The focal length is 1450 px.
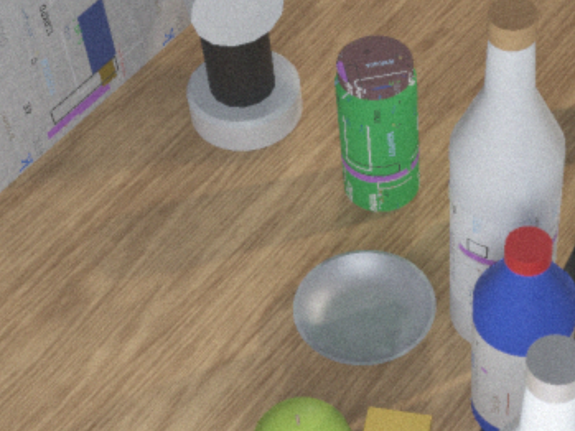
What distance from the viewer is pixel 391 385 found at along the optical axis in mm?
1059

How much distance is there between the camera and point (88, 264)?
3.801 feet

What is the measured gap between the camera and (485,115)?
912 millimetres

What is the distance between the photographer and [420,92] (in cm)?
124.6

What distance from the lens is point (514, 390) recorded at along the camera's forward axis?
3.169 ft

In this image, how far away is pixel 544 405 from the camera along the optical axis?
0.713m

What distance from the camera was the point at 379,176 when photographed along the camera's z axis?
1.125 metres
